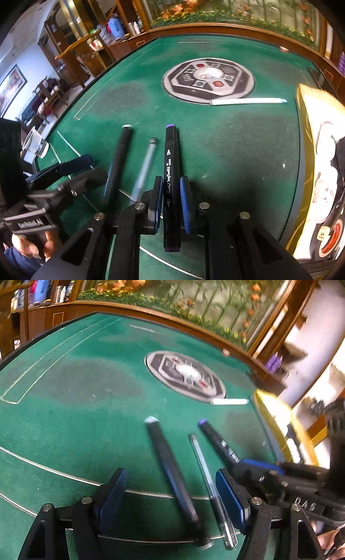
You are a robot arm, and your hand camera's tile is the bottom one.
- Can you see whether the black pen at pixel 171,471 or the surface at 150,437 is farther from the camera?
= surface at 150,437
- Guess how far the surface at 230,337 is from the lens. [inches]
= 48.4
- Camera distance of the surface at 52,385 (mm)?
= 158
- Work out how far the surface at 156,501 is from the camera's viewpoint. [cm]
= 12.1
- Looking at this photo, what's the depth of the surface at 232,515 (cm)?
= 7.2
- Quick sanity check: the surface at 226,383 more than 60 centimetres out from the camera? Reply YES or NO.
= NO.
